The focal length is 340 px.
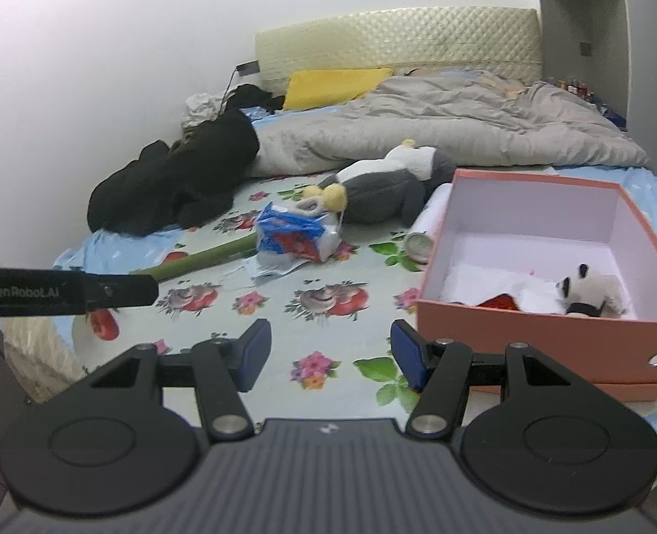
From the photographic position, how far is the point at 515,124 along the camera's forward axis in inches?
33.43

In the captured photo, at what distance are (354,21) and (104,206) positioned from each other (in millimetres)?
1740

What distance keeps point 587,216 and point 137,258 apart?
0.933 metres

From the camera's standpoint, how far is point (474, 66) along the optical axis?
1620mm

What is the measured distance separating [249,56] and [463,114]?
5.624ft

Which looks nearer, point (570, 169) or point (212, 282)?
point (212, 282)

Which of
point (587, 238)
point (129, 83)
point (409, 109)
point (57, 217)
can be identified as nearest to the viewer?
point (587, 238)

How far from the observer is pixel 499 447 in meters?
0.048

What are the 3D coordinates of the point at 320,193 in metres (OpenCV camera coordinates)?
(-0.015, -0.141, 0.640)

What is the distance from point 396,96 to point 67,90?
1498 mm

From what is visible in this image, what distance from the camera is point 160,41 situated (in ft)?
4.966

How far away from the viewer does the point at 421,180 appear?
62.7 cm

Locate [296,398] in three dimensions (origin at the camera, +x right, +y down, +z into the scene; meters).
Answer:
(-0.037, 0.151, 0.367)

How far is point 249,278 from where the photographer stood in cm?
57.9

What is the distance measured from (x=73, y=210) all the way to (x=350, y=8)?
1.943 metres

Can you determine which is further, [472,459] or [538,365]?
[538,365]

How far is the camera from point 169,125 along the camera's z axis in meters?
1.784

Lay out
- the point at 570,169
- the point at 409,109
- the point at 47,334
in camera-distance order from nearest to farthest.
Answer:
the point at 47,334 < the point at 570,169 < the point at 409,109

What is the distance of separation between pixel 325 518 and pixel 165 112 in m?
2.181

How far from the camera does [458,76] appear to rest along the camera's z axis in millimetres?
1101

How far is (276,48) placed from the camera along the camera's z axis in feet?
6.025

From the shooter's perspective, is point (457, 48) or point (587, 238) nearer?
point (587, 238)

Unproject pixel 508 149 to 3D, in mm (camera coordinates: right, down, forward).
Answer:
(450, -288, 726)
